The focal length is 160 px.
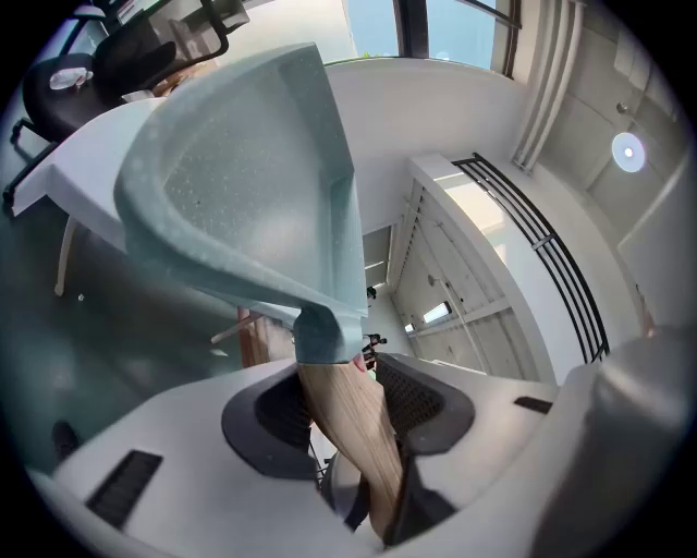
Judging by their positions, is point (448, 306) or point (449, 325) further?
point (449, 325)

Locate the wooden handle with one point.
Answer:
(342, 420)

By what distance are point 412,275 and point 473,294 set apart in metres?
2.126

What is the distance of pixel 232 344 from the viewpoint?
3.693 feet

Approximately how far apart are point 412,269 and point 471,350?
221.6 cm

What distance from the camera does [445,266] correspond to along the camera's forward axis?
2378 mm

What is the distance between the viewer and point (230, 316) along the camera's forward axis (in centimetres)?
130.5

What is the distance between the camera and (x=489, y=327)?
170.4 centimetres

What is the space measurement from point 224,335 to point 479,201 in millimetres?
2496

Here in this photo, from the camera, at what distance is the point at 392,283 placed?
505.2 centimetres

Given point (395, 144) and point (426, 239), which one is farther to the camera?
point (426, 239)

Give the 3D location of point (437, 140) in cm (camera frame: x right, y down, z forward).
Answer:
(114.9, -178.6, 160.9)

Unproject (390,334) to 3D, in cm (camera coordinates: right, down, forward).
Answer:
(127.0, 172.1, 476.8)

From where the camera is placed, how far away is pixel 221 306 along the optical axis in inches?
49.37

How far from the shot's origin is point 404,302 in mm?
4847

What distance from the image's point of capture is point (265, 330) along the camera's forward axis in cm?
189.0

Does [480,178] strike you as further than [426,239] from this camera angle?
No

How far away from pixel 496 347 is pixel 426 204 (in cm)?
225.8
